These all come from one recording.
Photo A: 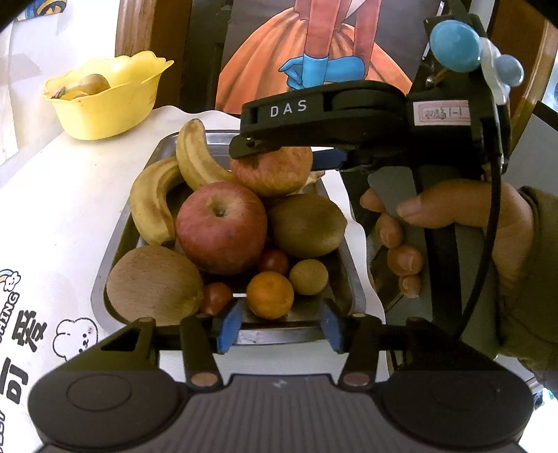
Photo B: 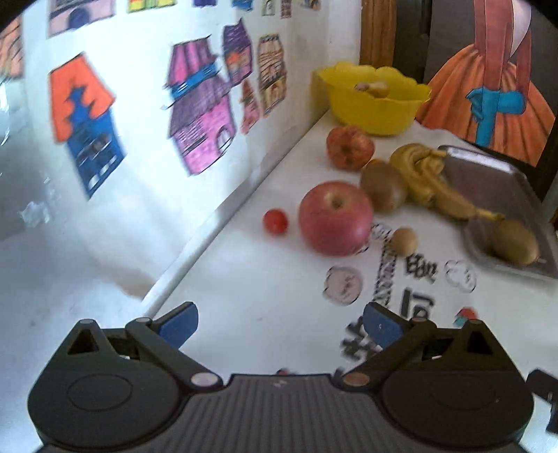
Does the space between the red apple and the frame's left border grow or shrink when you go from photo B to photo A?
shrink
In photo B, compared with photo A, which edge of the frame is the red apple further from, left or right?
left
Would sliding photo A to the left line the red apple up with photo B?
no
